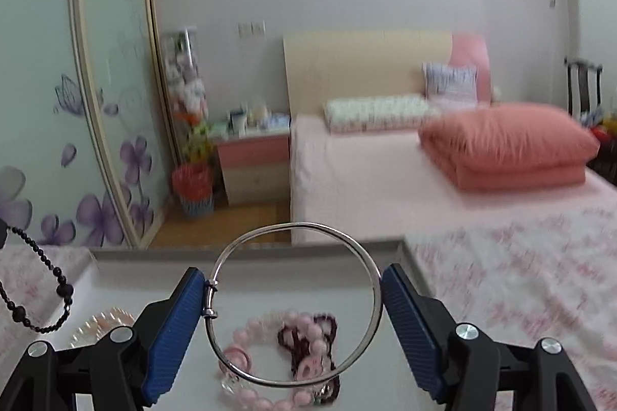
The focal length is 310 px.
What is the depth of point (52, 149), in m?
0.972
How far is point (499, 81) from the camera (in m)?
1.991
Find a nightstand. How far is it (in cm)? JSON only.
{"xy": [254, 161], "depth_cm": 188.3}
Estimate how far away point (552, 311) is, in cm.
18.1
